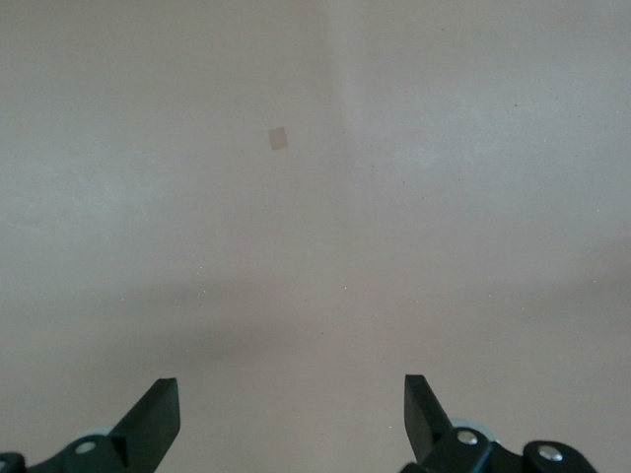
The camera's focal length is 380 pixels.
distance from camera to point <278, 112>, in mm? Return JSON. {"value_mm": 552}
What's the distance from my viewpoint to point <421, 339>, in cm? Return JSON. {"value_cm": 58.4}
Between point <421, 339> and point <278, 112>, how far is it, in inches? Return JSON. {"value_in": 15.8}
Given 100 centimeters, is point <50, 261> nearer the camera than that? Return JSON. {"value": true}
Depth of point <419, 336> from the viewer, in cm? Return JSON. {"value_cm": 58.3}
